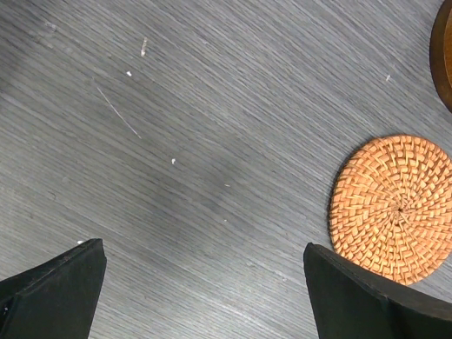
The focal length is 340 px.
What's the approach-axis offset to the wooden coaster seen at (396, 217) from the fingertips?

roughly 2.5 in

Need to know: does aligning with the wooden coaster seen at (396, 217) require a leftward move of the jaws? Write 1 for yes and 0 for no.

0

